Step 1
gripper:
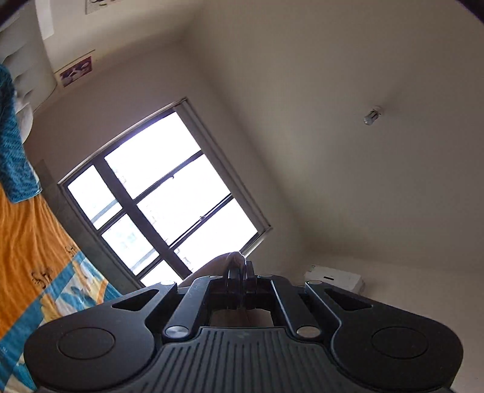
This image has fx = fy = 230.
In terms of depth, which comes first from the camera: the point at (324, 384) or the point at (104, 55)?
The point at (324, 384).

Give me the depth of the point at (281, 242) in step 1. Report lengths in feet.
10.0 feet.

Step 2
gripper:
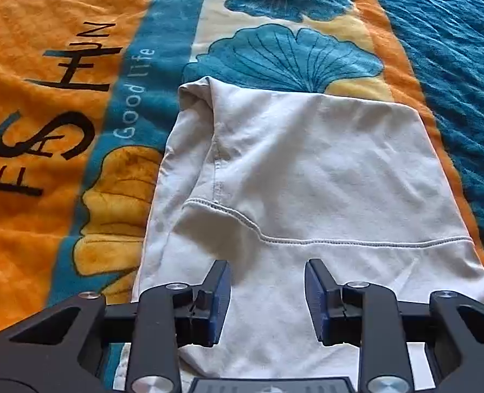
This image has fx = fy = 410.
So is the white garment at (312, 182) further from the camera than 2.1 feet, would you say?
No.

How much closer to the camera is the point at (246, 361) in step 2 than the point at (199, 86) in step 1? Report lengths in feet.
7.3 feet.

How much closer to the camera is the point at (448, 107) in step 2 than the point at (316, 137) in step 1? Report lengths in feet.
5.3 feet.

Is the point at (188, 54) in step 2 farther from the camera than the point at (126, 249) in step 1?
No.

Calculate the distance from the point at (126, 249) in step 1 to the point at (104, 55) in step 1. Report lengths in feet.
6.9 feet.

